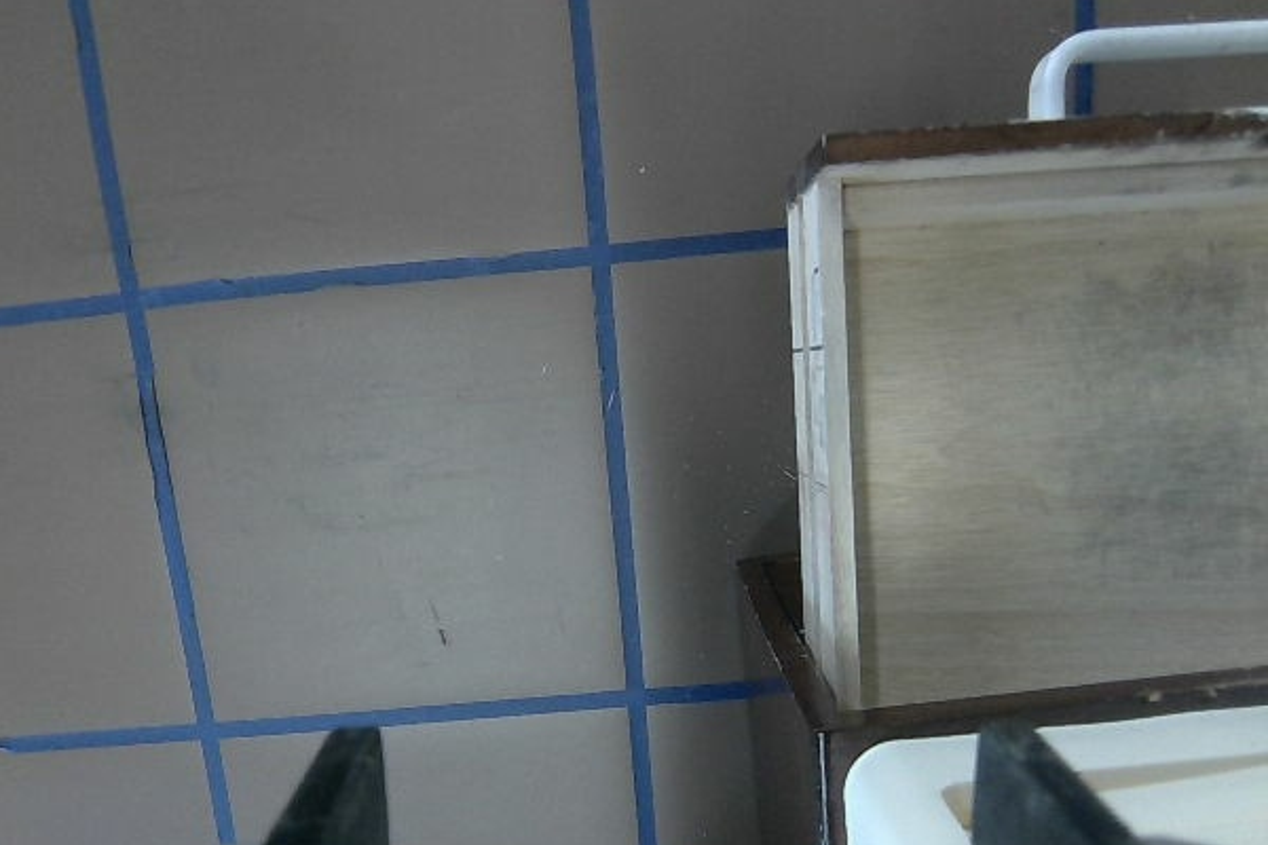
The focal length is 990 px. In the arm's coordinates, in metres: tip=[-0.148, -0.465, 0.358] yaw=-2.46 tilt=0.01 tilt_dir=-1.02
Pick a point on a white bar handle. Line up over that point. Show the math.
White bar handle: at (1068, 55)
Where the gripper would land: (645, 439)
Offset right in the picture ≈ 0.142 m
Offset up in the picture ≈ 0.150 m
Picture right, in the arm's axes = (cos(yaw), sin(yaw)) = (cos(-2.46), sin(-2.46)) = (-0.777, -0.630)
Picture up, in the arm's axes = (-sin(yaw), cos(yaw)) = (0.630, -0.777)
Move = offset right × picture right + offset up × picture up = 0.142 × (-0.777, -0.630) + 0.150 × (0.630, -0.777) = (-0.016, -0.206) m
Goal = tip + move = (-0.148, -0.465) + (-0.016, -0.206) = (-0.164, -0.671) m
Length of the move = √((-0.016)² + (-0.206)²) = 0.207 m
Lined up before moving (within 0.02 m)? 0.207 ≥ 0.02, so no
